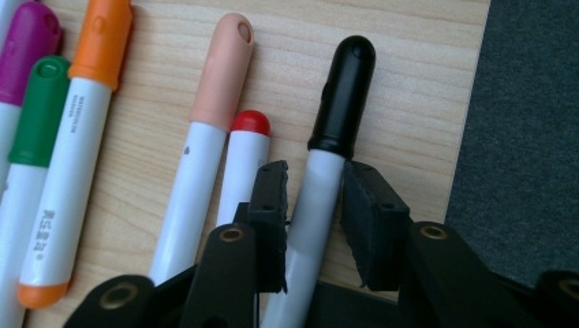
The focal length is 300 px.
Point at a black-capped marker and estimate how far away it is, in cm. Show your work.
Pixel: (332, 140)
Edge pixels: (303, 179), (338, 188)
Apparent span = sqrt((338 - 303)**2 + (188 - 179)**2) = 36 px
Real span ~ 1.1 cm
Depth = focal length * real span / apparent span = 300 * 1.1 / 36 = 9.2 cm
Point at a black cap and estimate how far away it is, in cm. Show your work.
Pixel: (344, 92)
Edge pixels: (330, 150), (357, 36)
Apparent span = sqrt((357 - 330)**2 + (150 - 36)**2) = 117 px
Real span ~ 3.6 cm
Depth = focal length * real span / apparent span = 300 * 3.6 / 117 = 9.2 cm
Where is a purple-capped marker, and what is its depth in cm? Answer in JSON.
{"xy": [34, 32], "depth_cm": 12.6}
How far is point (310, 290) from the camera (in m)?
0.106
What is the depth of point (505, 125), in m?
0.729
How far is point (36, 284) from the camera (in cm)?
10.9
